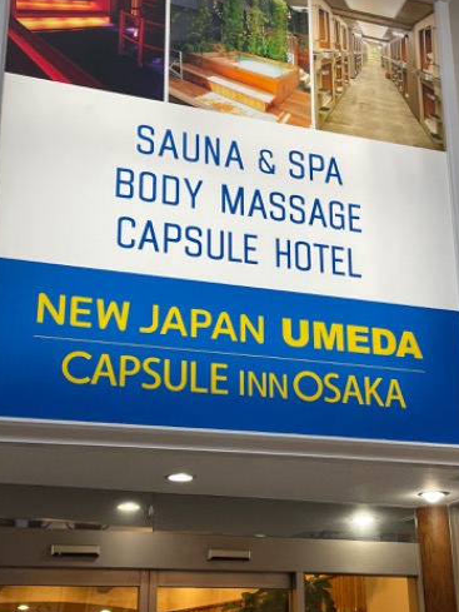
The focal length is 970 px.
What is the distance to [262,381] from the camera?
4.23m

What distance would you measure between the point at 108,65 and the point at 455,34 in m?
2.24

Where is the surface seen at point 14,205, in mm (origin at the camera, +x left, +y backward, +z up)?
(895, -4153, 419)

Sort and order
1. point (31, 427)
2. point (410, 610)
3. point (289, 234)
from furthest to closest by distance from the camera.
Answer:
point (410, 610), point (289, 234), point (31, 427)

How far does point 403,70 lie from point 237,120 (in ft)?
3.58

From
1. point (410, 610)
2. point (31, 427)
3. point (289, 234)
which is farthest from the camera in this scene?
point (410, 610)

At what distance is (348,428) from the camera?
428cm

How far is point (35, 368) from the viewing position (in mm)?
3929

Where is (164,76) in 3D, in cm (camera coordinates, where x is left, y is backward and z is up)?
(30, -462, 108)

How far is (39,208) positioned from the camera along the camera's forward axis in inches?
165

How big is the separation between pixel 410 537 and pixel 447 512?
0.87 feet

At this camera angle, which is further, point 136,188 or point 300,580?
point 300,580

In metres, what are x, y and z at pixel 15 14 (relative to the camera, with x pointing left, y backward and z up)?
(0.95, -4.42, 1.30)

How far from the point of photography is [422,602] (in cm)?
541

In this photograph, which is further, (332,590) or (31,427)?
(332,590)

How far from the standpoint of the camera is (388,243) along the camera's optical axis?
4733 mm

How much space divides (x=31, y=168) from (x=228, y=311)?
1037 mm

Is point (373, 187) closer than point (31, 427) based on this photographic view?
No

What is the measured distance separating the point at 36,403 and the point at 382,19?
9.38 ft

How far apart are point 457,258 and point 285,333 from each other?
109 cm

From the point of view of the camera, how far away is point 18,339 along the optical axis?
3948 mm

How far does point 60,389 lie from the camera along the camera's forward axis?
3.92 meters

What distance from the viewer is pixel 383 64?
5.14m
